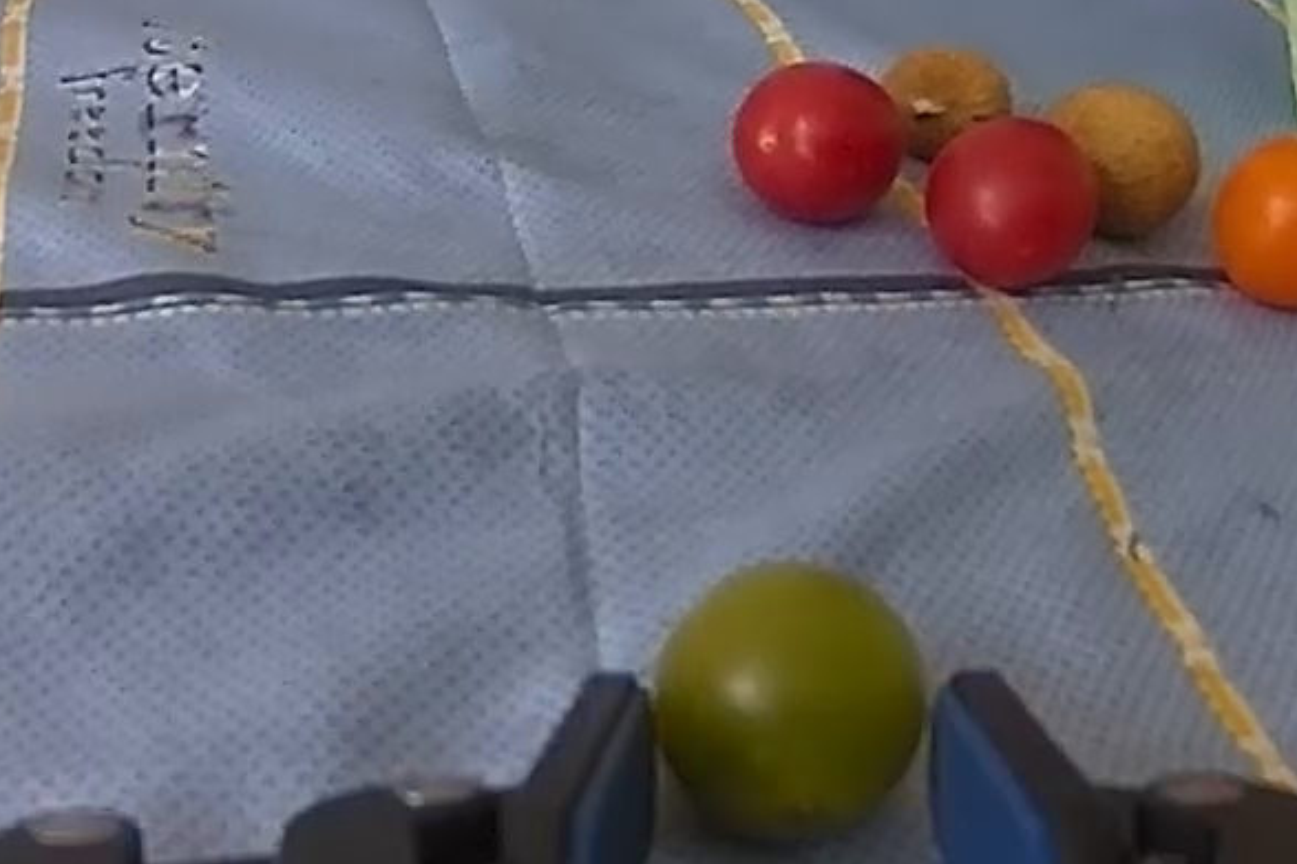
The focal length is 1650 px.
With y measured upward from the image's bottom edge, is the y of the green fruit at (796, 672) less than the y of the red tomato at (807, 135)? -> yes
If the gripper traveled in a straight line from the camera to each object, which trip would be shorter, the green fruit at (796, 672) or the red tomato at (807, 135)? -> the green fruit
